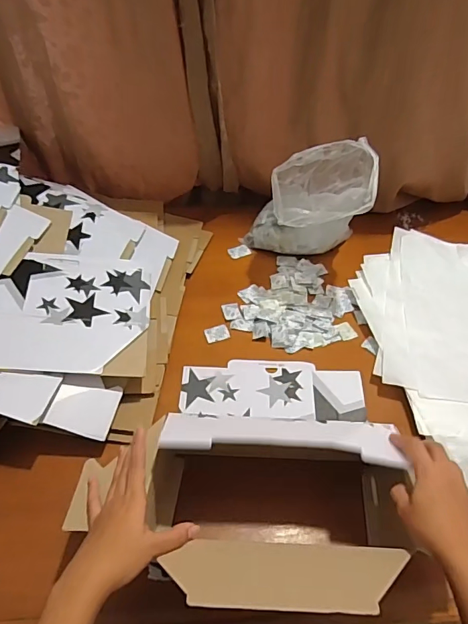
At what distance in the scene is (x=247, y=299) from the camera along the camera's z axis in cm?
81.0

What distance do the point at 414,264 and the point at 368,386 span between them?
0.278 metres

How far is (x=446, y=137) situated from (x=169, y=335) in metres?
0.575

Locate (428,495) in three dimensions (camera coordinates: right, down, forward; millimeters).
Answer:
(188, 178, 436)

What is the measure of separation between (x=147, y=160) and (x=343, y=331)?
1.625 ft

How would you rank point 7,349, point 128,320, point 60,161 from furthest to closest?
point 60,161 → point 128,320 → point 7,349

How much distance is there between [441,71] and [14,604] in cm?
92.9

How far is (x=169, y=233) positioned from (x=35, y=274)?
29.6 cm

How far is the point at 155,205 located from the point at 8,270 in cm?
36.6

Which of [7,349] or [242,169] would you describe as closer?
[7,349]

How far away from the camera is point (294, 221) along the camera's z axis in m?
0.716

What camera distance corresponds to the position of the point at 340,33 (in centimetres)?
70.1

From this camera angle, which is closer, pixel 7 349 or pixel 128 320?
pixel 7 349

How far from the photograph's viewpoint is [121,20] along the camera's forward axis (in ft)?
2.284

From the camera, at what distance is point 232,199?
3.420 feet

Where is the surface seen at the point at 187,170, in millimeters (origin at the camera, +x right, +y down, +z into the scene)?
(-94, -286, 908)

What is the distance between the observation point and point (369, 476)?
1.948ft

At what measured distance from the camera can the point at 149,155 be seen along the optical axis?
863 mm

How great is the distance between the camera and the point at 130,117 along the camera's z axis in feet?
2.634

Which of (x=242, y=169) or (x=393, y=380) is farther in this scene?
(x=242, y=169)

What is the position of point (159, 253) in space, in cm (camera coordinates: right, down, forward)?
(-13.7, -10.7, 82.1)

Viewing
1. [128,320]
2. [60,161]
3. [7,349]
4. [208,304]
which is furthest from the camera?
[60,161]

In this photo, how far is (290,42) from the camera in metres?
0.719
